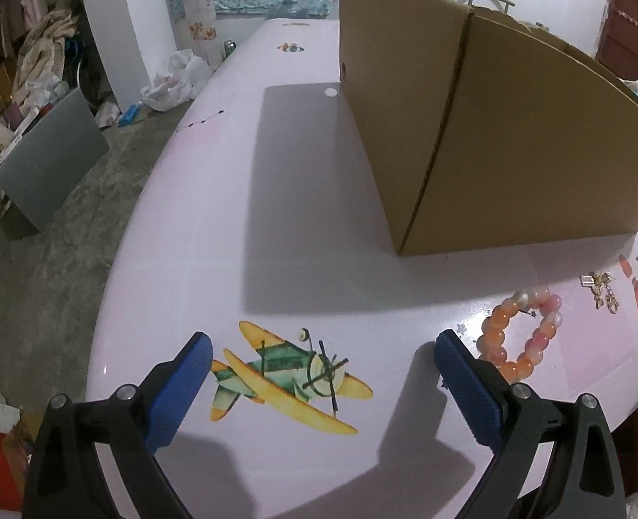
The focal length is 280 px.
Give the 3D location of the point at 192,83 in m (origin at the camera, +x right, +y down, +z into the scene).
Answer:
(-0.679, -0.933, 1.162)

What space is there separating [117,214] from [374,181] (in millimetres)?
982

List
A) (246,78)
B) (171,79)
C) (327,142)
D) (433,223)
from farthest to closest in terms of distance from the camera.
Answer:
1. (171,79)
2. (246,78)
3. (327,142)
4. (433,223)

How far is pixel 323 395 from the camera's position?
10.3 centimetres

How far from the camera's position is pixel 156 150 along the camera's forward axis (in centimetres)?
96.0

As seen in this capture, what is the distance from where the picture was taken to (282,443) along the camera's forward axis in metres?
0.093

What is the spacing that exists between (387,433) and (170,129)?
1.353 m

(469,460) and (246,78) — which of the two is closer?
(469,460)

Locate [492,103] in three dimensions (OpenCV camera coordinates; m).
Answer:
(0.050, -0.045, 0.060)

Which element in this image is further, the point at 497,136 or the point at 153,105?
the point at 153,105

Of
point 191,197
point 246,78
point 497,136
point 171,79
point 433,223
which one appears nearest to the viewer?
point 497,136

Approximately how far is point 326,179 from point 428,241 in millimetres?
73

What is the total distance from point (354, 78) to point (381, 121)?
2.97 inches

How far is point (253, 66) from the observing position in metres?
0.273

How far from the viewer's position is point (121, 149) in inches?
39.43

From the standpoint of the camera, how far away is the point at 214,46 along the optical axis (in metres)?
1.312

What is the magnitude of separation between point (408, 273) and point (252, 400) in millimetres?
91

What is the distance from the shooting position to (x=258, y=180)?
0.164 meters

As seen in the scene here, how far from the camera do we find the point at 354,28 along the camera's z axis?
137 mm

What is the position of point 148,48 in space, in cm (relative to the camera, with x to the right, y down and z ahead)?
(-94.9, -115.6, 99.1)

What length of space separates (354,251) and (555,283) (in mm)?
127

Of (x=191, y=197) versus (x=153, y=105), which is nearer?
(x=191, y=197)

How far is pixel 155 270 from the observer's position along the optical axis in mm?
134
